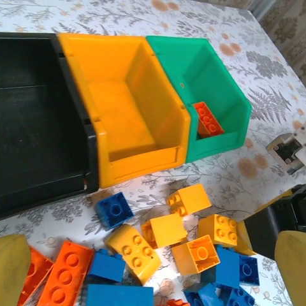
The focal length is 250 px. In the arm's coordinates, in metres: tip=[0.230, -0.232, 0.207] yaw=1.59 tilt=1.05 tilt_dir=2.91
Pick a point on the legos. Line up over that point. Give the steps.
Legos: pixel (158, 244)
Spot straight below the gripper: (77, 281)
Offset right in the picture ~ 0.076 m
Offset up in the picture ~ 0.035 m
Picture right, in the arm's axes = (cos(yaw), sin(yaw)) = (cos(1.59), sin(1.59)) = (-0.019, 1.000)
Picture up, in the arm's axes = (-sin(yaw), cos(yaw)) = (-1.000, -0.019)
Move = offset right * picture right + offset up * picture up = 0.076 * (-0.019, 1.000) + 0.035 * (-1.000, -0.019) = (-0.036, 0.075) m
Goal = tip + move = (0.230, -0.232) + (-0.036, 0.075) = (0.194, -0.157) m
Length of the move = sqrt((-0.036)**2 + 0.075**2) = 0.083 m
Lined up to begin with (within 0.02 m)? 0.083 >= 0.02, so no
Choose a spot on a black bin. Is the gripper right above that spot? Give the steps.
Black bin: pixel (5, 95)
Spot straight below the gripper: (77, 281)
Offset right in the picture ~ -0.116 m
Offset up in the picture ~ 0.203 m
Picture right, in the arm's axes = (cos(yaw), sin(yaw)) = (cos(1.59), sin(1.59)) = (-0.019, 1.000)
Picture up, in the arm's axes = (-sin(yaw), cos(yaw)) = (-1.000, -0.019)
Move = offset right * picture right + offset up * picture up = -0.116 * (-0.019, 1.000) + 0.203 * (-1.000, -0.019) = (-0.201, -0.120) m
Goal = tip + move = (0.230, -0.232) + (-0.201, -0.120) = (0.029, -0.352) m
Length of the move = sqrt((-0.201)**2 + (-0.120)**2) = 0.234 m
Lined up (within 0.02 m)? 0.234 >= 0.02, so no
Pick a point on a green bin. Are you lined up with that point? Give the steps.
Green bin: pixel (231, 95)
Spot straight below the gripper: (77, 281)
Offset right in the picture ~ 0.188 m
Offset up in the picture ~ 0.252 m
Picture right, in the arm's axes = (cos(yaw), sin(yaw)) = (cos(1.59), sin(1.59)) = (-0.019, 1.000)
Picture up, in the arm's axes = (-sin(yaw), cos(yaw)) = (-1.000, -0.019)
Move = offset right * picture right + offset up * picture up = 0.188 * (-0.019, 1.000) + 0.252 * (-1.000, -0.019) = (-0.256, 0.183) m
Goal = tip + move = (0.230, -0.232) + (-0.256, 0.183) = (-0.026, -0.049) m
Length of the move = sqrt((-0.256)**2 + 0.183**2) = 0.315 m
Lined up (within 0.02 m)? 0.315 >= 0.02, so no
